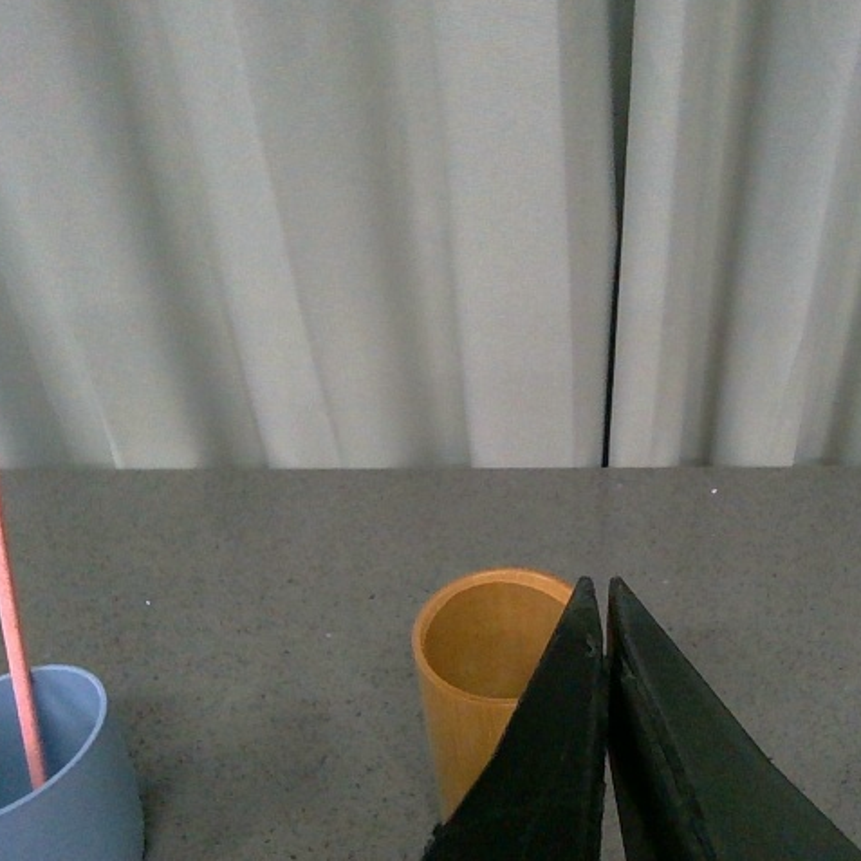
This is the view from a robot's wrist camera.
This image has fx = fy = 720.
need to line the fingers up with the blue cup, which way, left or right?
Answer:
left
According to the camera on the gripper, do we move up or down to point at the blue cup?
Answer:
down
